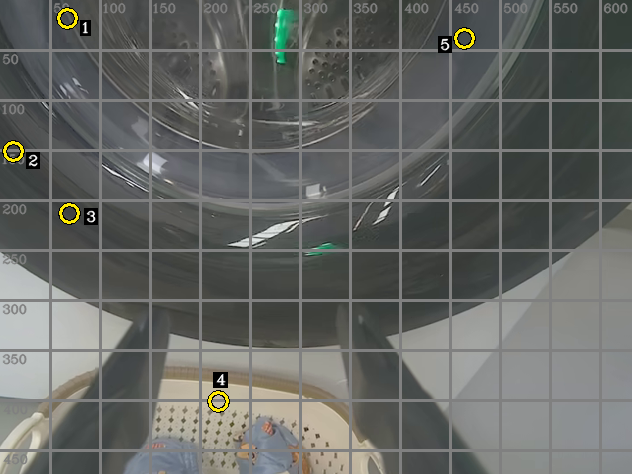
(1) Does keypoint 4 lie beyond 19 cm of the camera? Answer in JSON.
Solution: {"answer": true}
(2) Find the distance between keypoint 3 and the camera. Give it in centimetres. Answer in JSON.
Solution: {"answer_cm": 28.1}
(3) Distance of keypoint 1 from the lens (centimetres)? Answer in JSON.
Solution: {"answer_cm": 26.5}
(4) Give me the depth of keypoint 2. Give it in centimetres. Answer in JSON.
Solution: {"answer_cm": 25.8}
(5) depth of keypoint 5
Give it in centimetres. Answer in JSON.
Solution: {"answer_cm": 29.4}
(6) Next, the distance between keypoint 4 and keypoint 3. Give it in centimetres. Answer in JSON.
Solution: {"answer_cm": 23.7}
